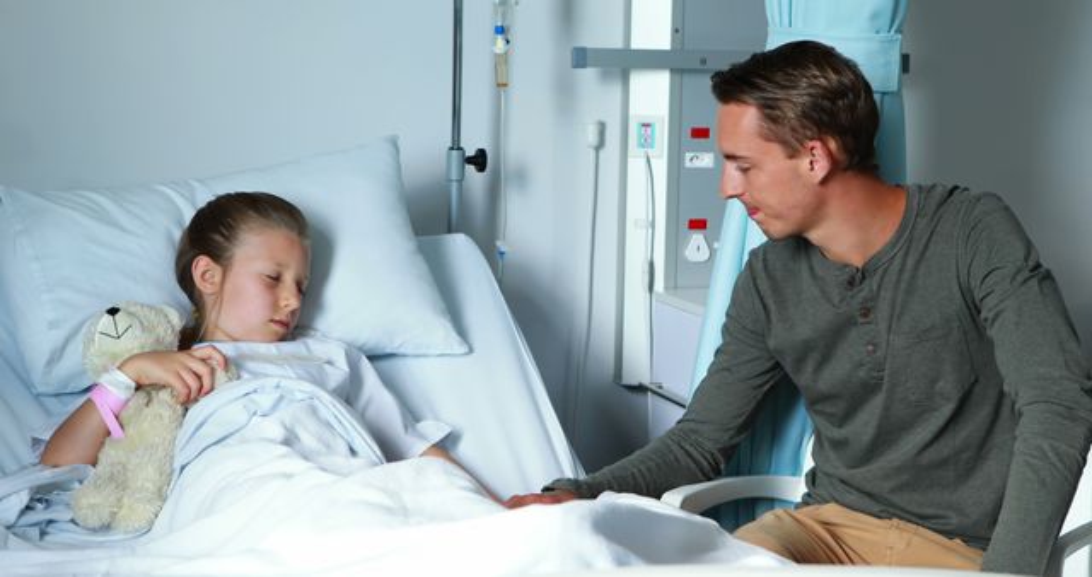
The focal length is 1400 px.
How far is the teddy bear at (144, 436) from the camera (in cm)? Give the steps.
Opposite edges: (141, 303), (122, 535)
Physical size ≈ 33.9 cm
Apparent size = √((141 - 122)² + (535 - 303)²) = 233 px
Depth = focal length × physical size / apparent size = 1400 × 33.9 / 233 = 203.7 cm
